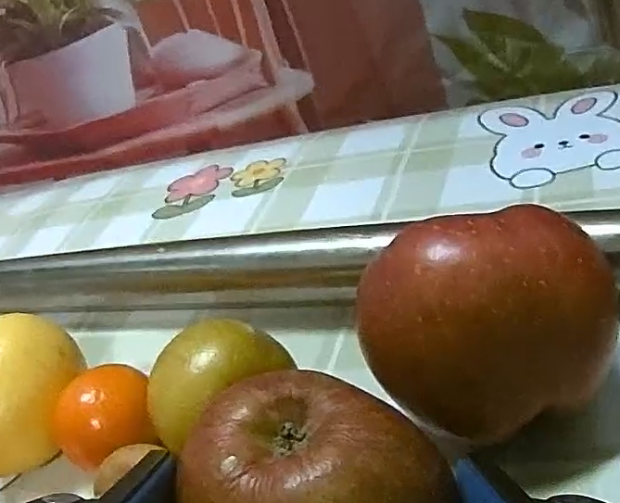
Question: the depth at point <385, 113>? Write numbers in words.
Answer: sixty-one centimetres

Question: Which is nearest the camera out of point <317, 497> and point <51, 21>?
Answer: point <317, 497>

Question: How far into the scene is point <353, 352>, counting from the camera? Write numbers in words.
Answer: twenty-four centimetres

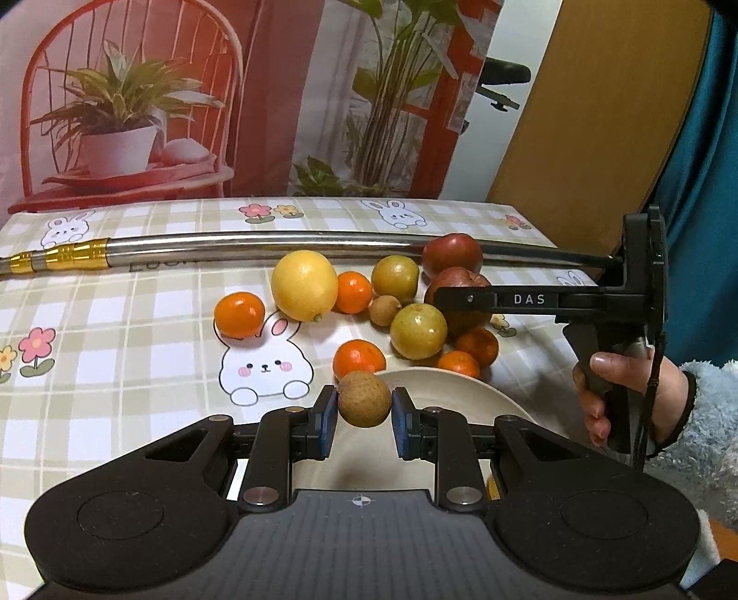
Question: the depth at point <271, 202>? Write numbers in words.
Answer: forty-three centimetres

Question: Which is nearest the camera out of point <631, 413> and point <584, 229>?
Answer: point <631, 413>

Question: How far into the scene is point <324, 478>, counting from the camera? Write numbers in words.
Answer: nineteen centimetres

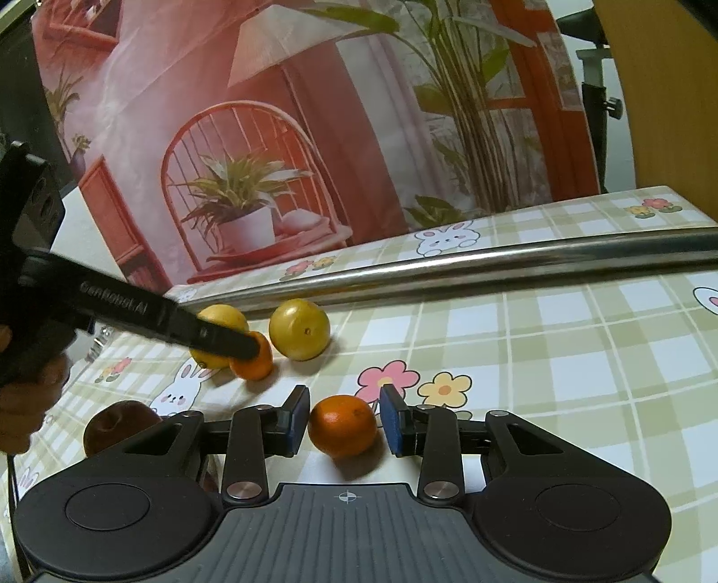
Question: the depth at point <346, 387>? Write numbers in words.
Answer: twenty-two centimetres

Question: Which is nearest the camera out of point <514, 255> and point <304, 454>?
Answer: point <304, 454>

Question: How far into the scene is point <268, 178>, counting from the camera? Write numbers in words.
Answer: sixty-three centimetres

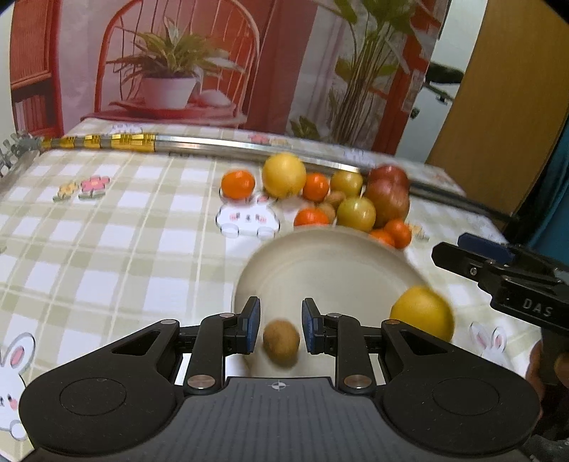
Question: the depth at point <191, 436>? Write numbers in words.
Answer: four centimetres

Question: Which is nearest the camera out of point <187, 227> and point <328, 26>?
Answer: point <187, 227>

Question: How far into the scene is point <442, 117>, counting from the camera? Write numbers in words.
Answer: eighty-six centimetres

